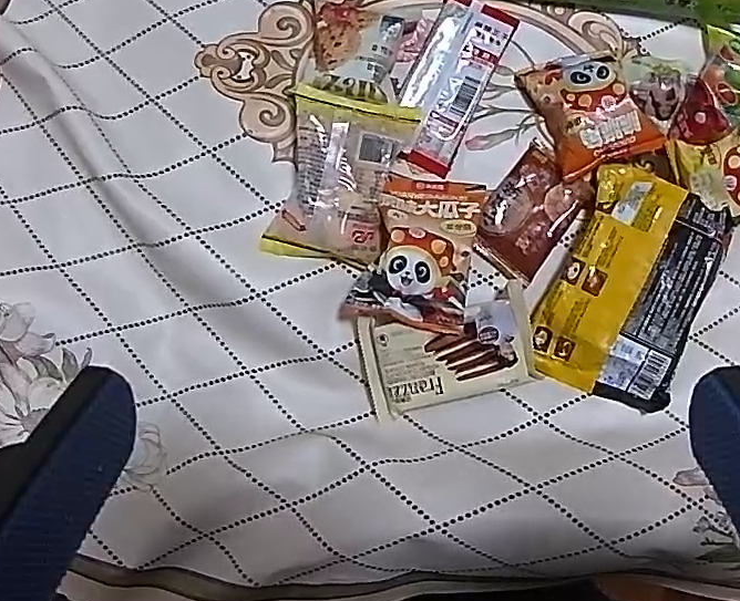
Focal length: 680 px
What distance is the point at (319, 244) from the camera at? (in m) 0.420 meters
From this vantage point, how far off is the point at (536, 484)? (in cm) 37.1 centimeters
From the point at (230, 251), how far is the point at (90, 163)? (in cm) 11.6 centimeters
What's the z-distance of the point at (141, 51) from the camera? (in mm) 433 millimeters
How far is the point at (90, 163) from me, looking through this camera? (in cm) 42.3 centimeters
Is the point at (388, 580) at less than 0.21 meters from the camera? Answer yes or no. no
